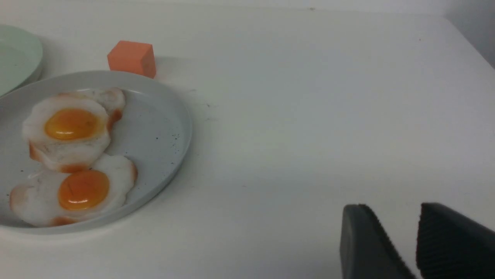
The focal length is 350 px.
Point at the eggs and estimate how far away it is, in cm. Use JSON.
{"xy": [71, 128], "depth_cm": 30.2}
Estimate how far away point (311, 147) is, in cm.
33.9
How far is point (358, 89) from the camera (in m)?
0.416
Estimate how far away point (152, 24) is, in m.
0.495
